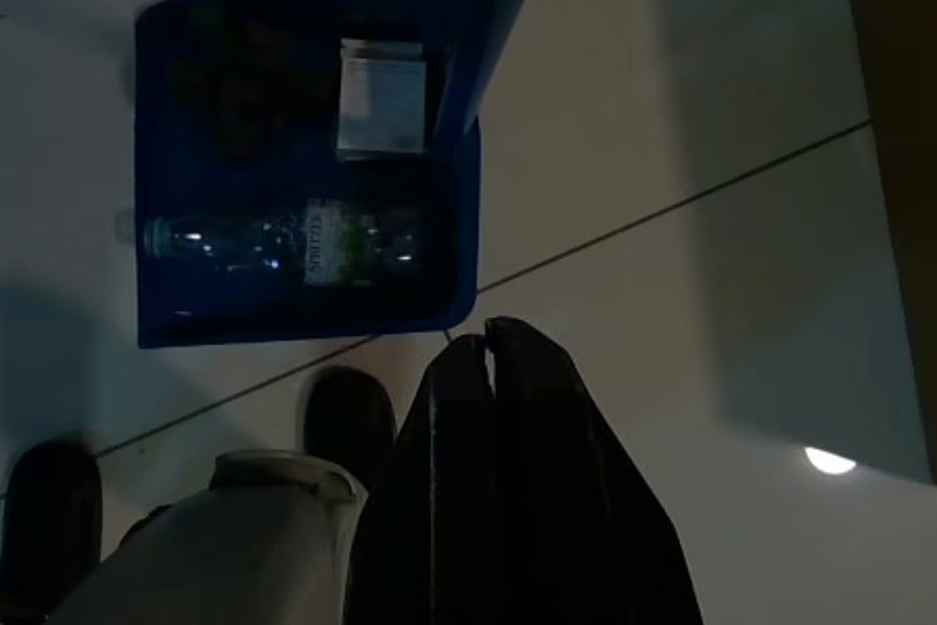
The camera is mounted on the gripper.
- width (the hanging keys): Not in this picture
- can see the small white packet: Yes
